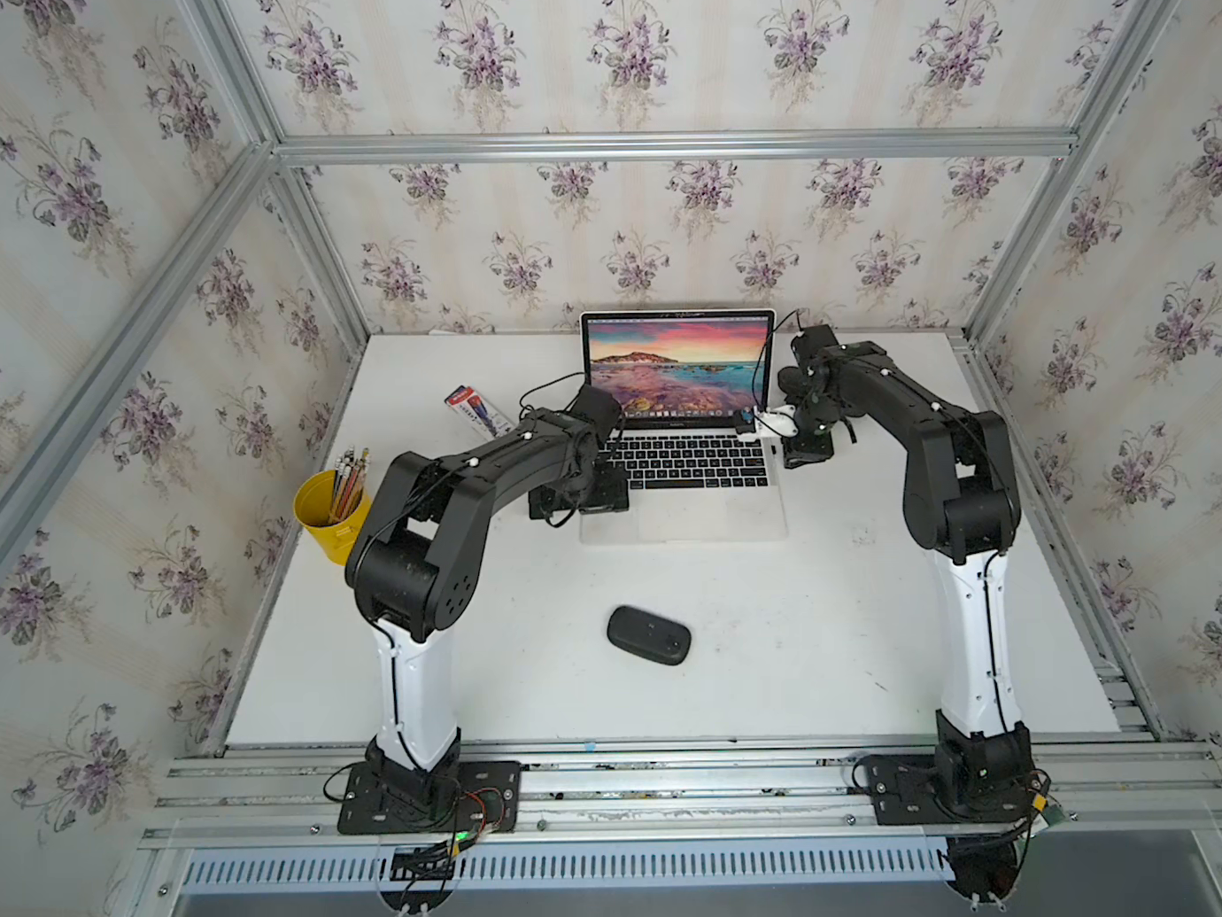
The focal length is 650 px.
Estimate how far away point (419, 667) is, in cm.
55.8
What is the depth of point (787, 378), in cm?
112.5
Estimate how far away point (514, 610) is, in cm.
89.6
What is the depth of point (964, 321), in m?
1.269
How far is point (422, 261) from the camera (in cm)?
115.4
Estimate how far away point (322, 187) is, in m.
1.046
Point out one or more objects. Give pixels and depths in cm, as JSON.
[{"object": "aluminium mounting rail", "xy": [197, 802], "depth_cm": 75.3}, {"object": "pencils in cup", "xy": [350, 477], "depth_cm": 84.0}]
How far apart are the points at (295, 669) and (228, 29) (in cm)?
83.0
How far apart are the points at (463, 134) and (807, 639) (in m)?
0.878
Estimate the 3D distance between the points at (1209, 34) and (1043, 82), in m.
0.183
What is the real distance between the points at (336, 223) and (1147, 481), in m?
1.303
